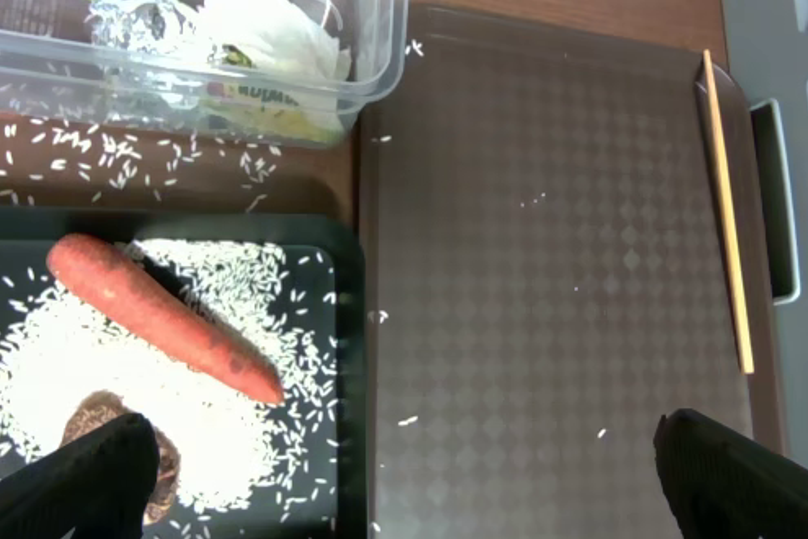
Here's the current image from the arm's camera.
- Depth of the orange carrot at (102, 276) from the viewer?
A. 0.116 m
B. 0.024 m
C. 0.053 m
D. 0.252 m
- D.
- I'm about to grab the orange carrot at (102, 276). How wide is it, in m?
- 0.023 m
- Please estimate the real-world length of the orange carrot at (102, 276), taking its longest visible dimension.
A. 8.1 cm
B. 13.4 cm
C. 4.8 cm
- B.
